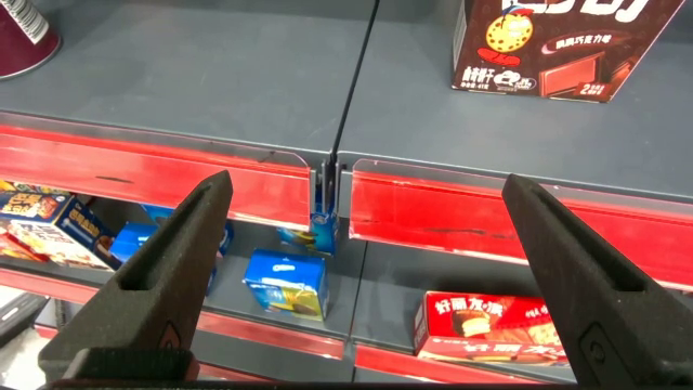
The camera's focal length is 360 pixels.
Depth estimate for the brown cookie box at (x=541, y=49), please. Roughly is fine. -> Relative to the camera, the brown cookie box at (x=541, y=49) sits at a depth of 19cm.
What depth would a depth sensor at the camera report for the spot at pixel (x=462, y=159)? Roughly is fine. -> Looking through the camera, the spot at pixel (x=462, y=159) is about 19cm away.
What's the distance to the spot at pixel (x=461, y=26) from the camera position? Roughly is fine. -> Relative to the camera, the spot at pixel (x=461, y=26) sits at a depth of 21cm.
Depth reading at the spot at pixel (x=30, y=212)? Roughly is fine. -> The spot at pixel (x=30, y=212) sits 49cm from the camera.
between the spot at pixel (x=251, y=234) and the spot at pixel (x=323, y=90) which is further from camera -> Of the spot at pixel (x=251, y=234) and the spot at pixel (x=323, y=90), the more remote from the camera is the spot at pixel (x=251, y=234).
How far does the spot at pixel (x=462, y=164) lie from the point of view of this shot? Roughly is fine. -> The distance between the lens and the spot at pixel (x=462, y=164) is 18cm.
